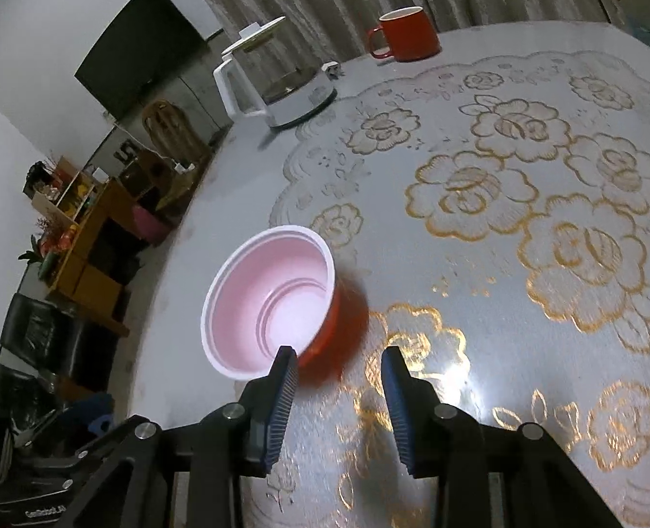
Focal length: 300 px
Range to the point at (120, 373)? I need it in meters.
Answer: 1.829 m
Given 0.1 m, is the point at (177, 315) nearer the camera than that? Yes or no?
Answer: no
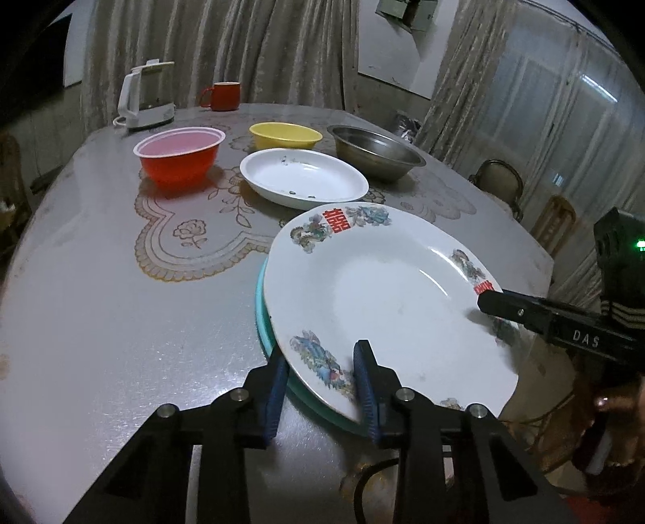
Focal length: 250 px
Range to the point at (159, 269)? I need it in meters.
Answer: 0.168 m
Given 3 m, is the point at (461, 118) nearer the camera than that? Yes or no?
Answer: yes
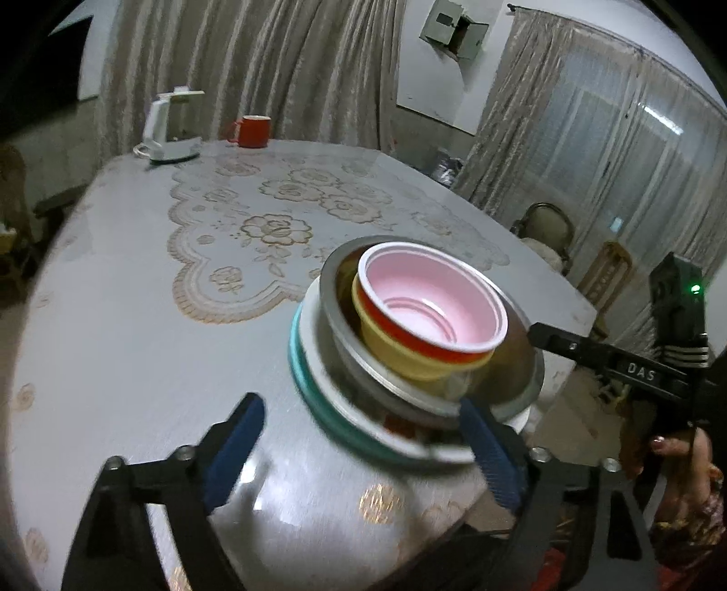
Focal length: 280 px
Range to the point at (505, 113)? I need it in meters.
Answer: 1.797 m
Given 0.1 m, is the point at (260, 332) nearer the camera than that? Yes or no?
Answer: no
